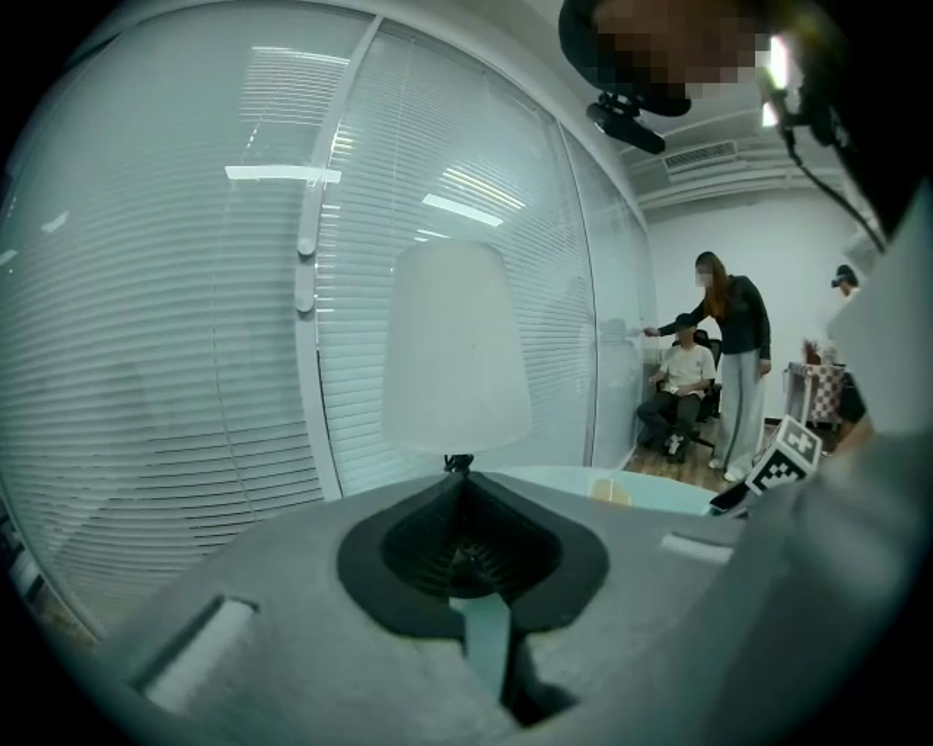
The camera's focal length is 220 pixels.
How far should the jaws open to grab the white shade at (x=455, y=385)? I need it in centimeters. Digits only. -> 11.2
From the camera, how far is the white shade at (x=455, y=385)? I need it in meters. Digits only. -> 0.157
